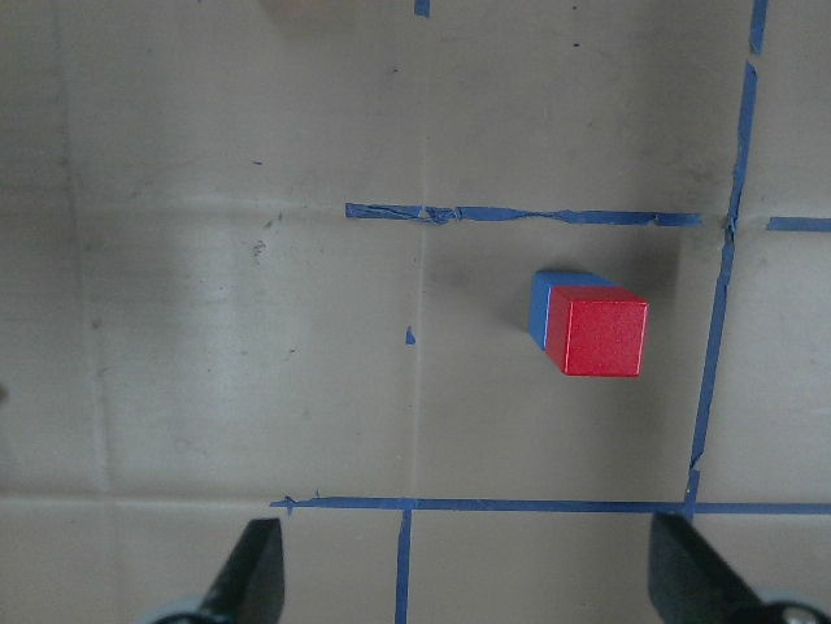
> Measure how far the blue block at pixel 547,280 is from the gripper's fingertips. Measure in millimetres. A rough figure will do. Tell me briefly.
Around 294 millimeters to the blue block at pixel 547,280.
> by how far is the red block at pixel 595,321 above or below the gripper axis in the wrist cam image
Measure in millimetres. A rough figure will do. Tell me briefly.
Jog 29 millimeters up.
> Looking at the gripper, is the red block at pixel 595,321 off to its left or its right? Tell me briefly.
Right, no doubt.
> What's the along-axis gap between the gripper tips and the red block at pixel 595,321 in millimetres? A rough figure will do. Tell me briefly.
210 millimeters in the pointing direction.
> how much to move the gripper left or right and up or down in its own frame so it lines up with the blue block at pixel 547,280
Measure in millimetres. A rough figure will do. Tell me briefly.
The gripper should go 79 millimeters right and 50 millimeters up.
